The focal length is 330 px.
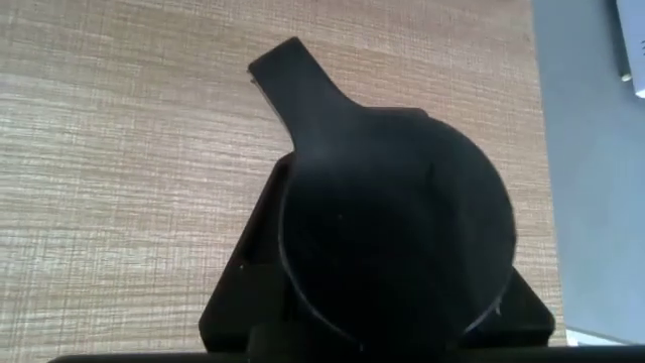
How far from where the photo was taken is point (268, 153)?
0.174m

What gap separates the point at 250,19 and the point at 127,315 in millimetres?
162

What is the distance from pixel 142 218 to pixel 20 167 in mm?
53

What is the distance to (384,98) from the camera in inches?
7.94

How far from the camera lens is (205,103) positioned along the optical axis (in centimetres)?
16.8

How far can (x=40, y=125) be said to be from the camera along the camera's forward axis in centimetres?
14.4

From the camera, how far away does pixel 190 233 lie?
156mm

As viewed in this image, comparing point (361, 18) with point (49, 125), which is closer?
point (49, 125)

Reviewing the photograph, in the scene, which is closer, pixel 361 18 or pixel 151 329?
pixel 151 329

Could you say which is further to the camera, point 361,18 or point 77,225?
point 361,18

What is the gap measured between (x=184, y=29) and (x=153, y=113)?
0.049 m

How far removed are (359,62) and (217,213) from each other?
0.122m

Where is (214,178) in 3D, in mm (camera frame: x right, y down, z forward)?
(-53, 0, 163)

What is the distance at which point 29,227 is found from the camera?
0.450 feet

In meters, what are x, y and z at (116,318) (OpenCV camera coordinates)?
(-0.089, 0.061, 0.141)

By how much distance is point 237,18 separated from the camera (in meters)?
0.181

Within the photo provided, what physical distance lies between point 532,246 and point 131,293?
0.239 m

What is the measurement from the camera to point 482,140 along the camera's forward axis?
22.0 cm

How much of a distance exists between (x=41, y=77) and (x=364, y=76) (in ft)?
0.535

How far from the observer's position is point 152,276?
14.8cm

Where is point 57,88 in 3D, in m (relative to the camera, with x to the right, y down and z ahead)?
(-0.121, -0.042, 0.149)
